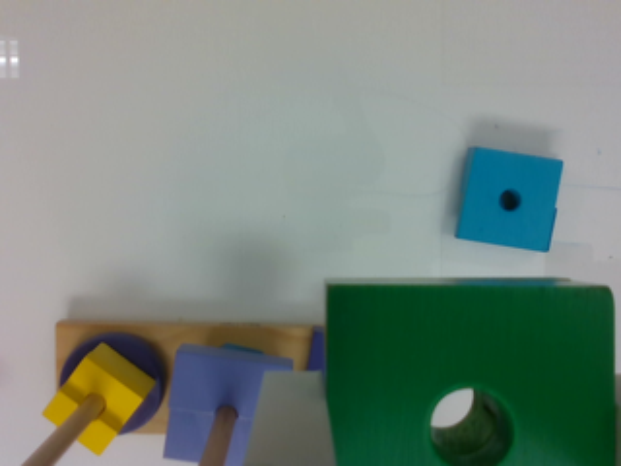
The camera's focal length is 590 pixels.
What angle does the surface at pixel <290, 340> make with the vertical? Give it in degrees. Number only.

86

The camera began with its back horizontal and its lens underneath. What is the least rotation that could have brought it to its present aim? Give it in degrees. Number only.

4

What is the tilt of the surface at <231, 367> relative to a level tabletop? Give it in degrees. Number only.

3

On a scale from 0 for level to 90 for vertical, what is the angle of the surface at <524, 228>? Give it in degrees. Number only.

2

